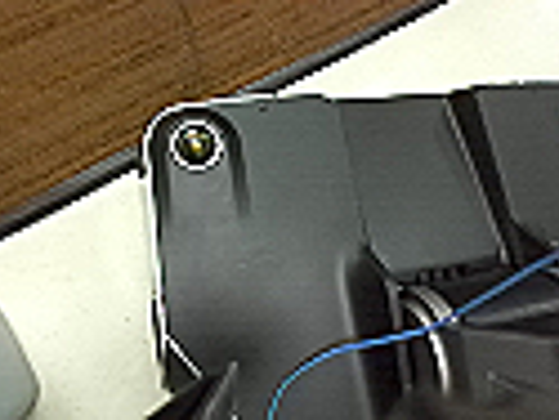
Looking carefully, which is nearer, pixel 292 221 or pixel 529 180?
pixel 292 221

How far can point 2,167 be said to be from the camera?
660mm

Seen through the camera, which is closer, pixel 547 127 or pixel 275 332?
pixel 275 332

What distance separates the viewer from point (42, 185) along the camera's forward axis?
2.182ft

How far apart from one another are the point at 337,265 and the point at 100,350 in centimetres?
43.6

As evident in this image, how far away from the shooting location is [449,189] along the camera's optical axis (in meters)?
0.524

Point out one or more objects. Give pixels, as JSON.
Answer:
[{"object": "thin blue cable", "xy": [547, 261]}]

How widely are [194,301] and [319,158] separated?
20.7cm

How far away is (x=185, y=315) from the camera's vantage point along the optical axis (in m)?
0.412

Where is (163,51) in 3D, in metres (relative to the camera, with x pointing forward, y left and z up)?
(0.724, 0.205, 0.281)

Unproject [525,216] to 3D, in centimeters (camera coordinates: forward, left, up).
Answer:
(50.1, -30.9, -0.9)

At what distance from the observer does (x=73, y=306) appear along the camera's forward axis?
2.123 feet

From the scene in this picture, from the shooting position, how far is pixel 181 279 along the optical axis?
419 millimetres

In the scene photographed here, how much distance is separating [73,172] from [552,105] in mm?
725

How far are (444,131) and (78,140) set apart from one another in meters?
0.575

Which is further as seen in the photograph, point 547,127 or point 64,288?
point 64,288

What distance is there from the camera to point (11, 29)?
684 millimetres

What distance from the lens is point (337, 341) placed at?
0.417 m
